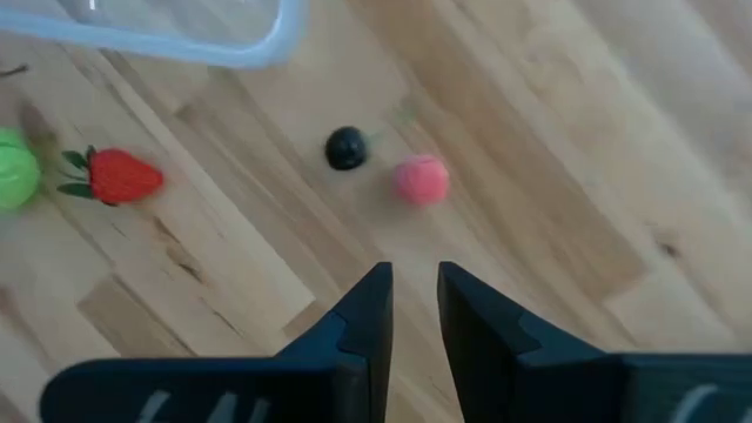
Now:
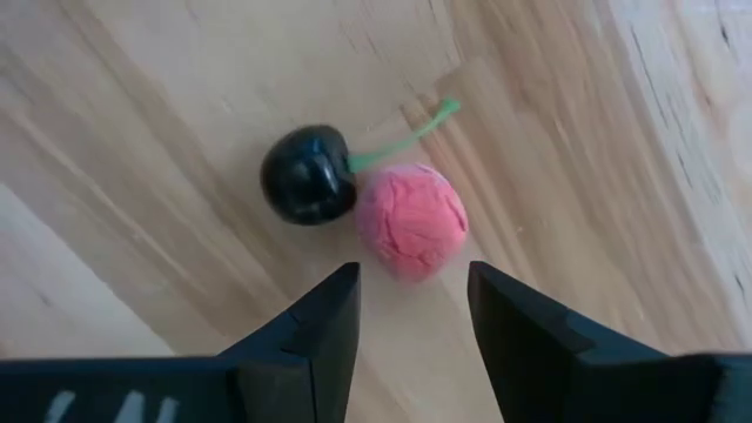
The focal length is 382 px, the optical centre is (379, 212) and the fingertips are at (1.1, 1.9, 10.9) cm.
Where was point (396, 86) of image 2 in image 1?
[380, 104]
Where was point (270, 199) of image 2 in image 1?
[329, 160]
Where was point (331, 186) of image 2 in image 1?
[356, 150]
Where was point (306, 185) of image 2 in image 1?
[344, 151]
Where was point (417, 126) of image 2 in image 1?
[394, 123]
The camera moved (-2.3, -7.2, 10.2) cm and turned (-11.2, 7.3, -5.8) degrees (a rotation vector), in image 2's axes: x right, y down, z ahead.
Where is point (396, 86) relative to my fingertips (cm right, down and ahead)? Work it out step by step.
Match in image 1: (380, 104)
Lens distortion: small
Without the rotation = (380, 104) rotated by (11.2, -7.3, 5.8) degrees = (345, 15)
Parallax in y = 15 − 86 = -71 px
Pixels from centre = 15 − 212 = -197 px
Depth = (focal length × move down − pixels from centre × move ahead) ÷ parallax = (382 × (-7.2) − (-197) × 10.2) ÷ (-71) = (-2750.4 − (-2009.4)) ÷ (-71) = -741 ÷ (-71) = 10.4 cm
Right of the camera = (x − centre x) × depth ÷ focal length = (396 − 379) × 10.4 ÷ 382 = 0.5 cm
Down from the camera = (y − centre y) × depth ÷ focal length = (86 − 212) × 10.4 ÷ 382 = -3.4 cm
Offset = (right, down, depth) − fingertips = (0.5, -3.4, 10.4) − (1.1, 1.9, 10.9) = (-0.6, -5.3, -0.5) cm
Would the fingertips close on that exact spot? no
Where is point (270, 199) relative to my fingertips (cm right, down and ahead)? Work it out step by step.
Match in image 1: (329, 160)
Lens distortion: small
Without the rotation = (329, 160) rotated by (11.2, -7.3, 5.8) degrees = (284, 71)
Parallax in y = 71 − 199 = -128 px
Pixels from centre = 71 − 212 = -141 px
Depth = (focal length × move down − pixels from centre × move ahead) ÷ parallax = (382 × (-7.2) − (-141) × 10.2) ÷ (-128) = (-2750.4 − (-1438.2)) ÷ (-128) = -1312.2 ÷ (-128) = 10.3 cm
Right of the camera = (x − centre x) × depth ÷ focal length = (270 − 379) × 10.3 ÷ 382 = -2.9 cm
Down from the camera = (y − centre y) × depth ÷ focal length = (199 − 212) × 10.3 ÷ 382 = -0.4 cm
Offset = (right, down, depth) − fingertips = (-2.9, -0.4, 10.3) − (1.1, 1.9, 10.9) = (-4.0, -2.3, -0.6) cm
Would the fingertips close on that exact spot? no
